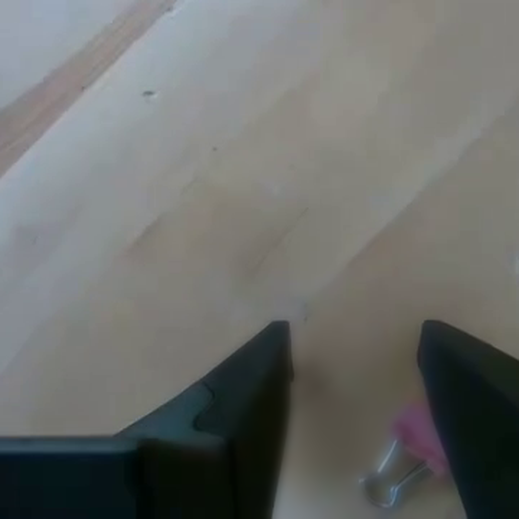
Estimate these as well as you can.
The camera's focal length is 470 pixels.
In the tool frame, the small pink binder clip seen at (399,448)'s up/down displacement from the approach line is 2cm down.
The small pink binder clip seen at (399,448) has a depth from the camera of 10cm.
